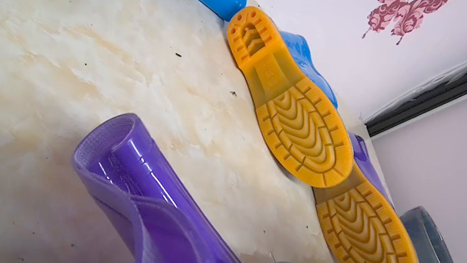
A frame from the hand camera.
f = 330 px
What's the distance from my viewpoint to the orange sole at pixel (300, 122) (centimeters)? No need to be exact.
Around 38 cm.
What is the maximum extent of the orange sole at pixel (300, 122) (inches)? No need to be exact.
It's about 9 in long.
